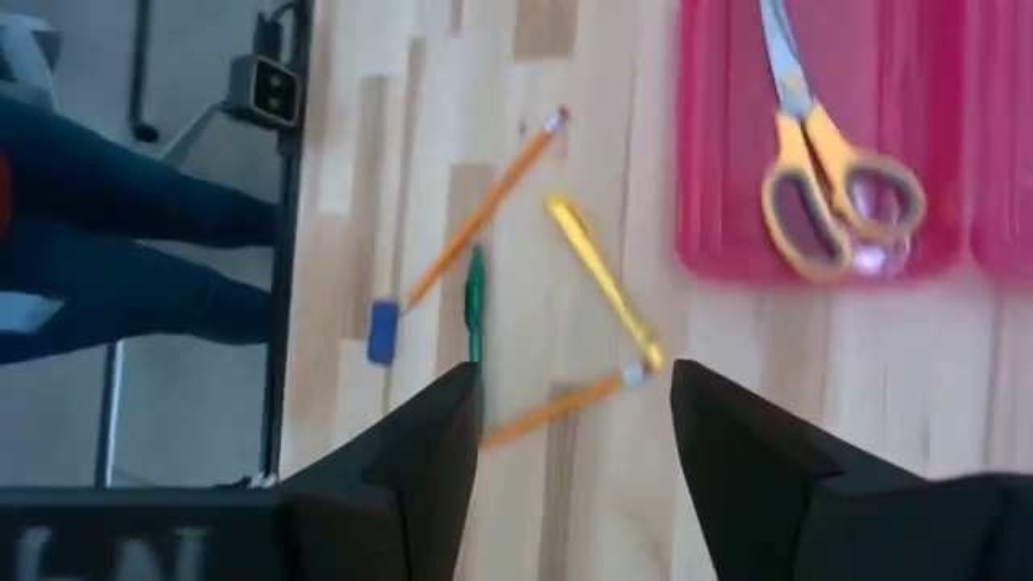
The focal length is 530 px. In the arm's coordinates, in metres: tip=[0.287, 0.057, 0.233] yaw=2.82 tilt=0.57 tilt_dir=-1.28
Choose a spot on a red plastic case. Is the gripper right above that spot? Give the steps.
Red plastic case: at (880, 45)
Where the gripper would land: (664, 356)
Error right in the image ≈ 0.126 m
Error up in the image ≈ 0.180 m
Image right, in the arm's axes = (cos(yaw), sin(yaw)) = (cos(2.82), sin(2.82)) = (-0.949, 0.316)
Image up, in the arm's axes = (-sin(yaw), cos(yaw)) = (-0.316, -0.949)
Move = error right × image right + error up × image up = 0.126 × (-0.949, 0.316) + 0.180 × (-0.316, -0.949) = (-0.176, -0.131) m
Target = tip + move = (0.287, 0.057) + (-0.176, -0.131) = (0.111, -0.074) m
Distance to move = √((-0.176)² + (-0.131)²) = 0.219 m
Lined up (within 0.02 m)? 0.219 ≥ 0.02, so no
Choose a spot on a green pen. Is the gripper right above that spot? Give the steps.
Green pen: at (475, 273)
Where the gripper would land: (664, 356)
Error right in the image ≈ -0.129 m
Error up in the image ≈ 0.058 m
Image right, in the arm's axes = (cos(yaw), sin(yaw)) = (cos(2.82), sin(2.82)) = (-0.949, 0.316)
Image up, in the arm's axes = (-sin(yaw), cos(yaw)) = (-0.316, -0.949)
Move = error right × image right + error up × image up = -0.129 × (-0.949, 0.316) + 0.058 × (-0.316, -0.949) = (0.104, -0.096) m
Target = tip + move = (0.287, 0.057) + (0.104, -0.096) = (0.391, -0.039) m
Distance to move = √(0.104² + (-0.096)²) = 0.142 m
Lined up (within 0.02 m)? 0.142 ≥ 0.02, so no
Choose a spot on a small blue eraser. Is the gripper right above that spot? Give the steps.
Small blue eraser: at (384, 312)
Where the gripper would land: (664, 356)
Error right in the image ≈ -0.202 m
Error up in the image ≈ 0.032 m
Image right, in the arm's axes = (cos(yaw), sin(yaw)) = (cos(2.82), sin(2.82)) = (-0.949, 0.316)
Image up, in the arm's axes = (-sin(yaw), cos(yaw)) = (-0.316, -0.949)
Move = error right × image right + error up × image up = -0.202 × (-0.949, 0.316) + 0.032 × (-0.316, -0.949) = (0.182, -0.094) m
Target = tip + move = (0.287, 0.057) + (0.182, -0.094) = (0.469, -0.037) m
Distance to move = √(0.182² + (-0.094)²) = 0.205 m
Lined up (within 0.02 m)? 0.205 ≥ 0.02, so no
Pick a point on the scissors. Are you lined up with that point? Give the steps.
Scissors: at (851, 167)
Where the gripper would land: (664, 356)
Error right in the image ≈ 0.107 m
Error up in the image ≈ 0.109 m
Image right, in the arm's axes = (cos(yaw), sin(yaw)) = (cos(2.82), sin(2.82)) = (-0.949, 0.316)
Image up, in the arm's axes = (-sin(yaw), cos(yaw)) = (-0.316, -0.949)
Move = error right × image right + error up × image up = 0.107 × (-0.949, 0.316) + 0.109 × (-0.316, -0.949) = (-0.136, -0.070) m
Target = tip + move = (0.287, 0.057) + (-0.136, -0.070) = (0.151, -0.013) m
Distance to move = √((-0.136)² + (-0.070)²) = 0.153 m
Lined up (within 0.02 m)? 0.153 ≥ 0.02, so no
